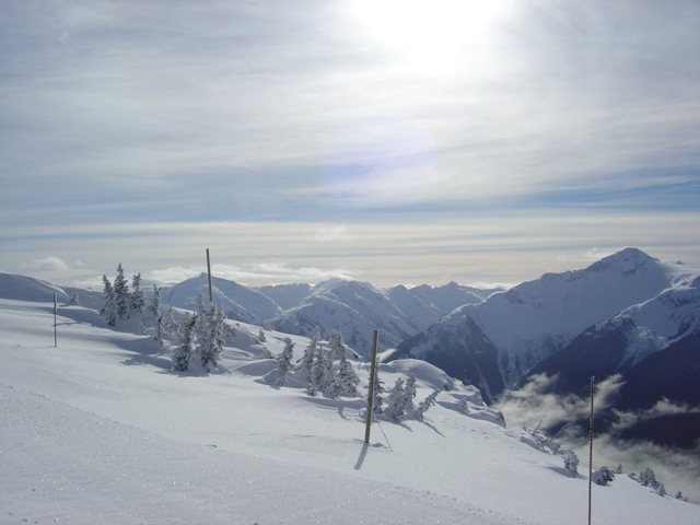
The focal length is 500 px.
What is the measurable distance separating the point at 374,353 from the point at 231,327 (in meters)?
44.1

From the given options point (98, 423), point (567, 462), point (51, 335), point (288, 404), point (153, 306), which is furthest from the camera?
point (153, 306)

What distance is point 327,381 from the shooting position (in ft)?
158

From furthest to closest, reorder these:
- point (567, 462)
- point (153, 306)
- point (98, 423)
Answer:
point (153, 306) > point (567, 462) > point (98, 423)

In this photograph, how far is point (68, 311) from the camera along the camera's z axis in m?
62.8

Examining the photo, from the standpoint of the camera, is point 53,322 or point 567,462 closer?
point 567,462

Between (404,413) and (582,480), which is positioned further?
(404,413)

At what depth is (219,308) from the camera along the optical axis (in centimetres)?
5172

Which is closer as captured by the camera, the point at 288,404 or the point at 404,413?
the point at 288,404

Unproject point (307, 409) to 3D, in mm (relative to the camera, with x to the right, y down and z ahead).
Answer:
(-2705, 9450, 32156)

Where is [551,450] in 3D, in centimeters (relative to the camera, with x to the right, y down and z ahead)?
(2673, 2485, 6631)

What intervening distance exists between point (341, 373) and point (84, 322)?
32987 mm

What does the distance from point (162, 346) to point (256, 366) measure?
967 cm

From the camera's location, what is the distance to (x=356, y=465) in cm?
1819

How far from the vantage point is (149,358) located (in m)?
46.0

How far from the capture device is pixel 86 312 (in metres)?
63.9

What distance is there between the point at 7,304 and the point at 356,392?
46973 millimetres

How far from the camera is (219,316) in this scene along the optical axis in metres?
48.9

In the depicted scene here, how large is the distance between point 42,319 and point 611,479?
183 ft

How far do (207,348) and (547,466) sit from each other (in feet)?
98.9

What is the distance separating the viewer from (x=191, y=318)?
1855 inches

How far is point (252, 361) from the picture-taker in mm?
53906

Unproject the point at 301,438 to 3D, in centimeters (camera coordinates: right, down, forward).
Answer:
(-203, 733, 2089)
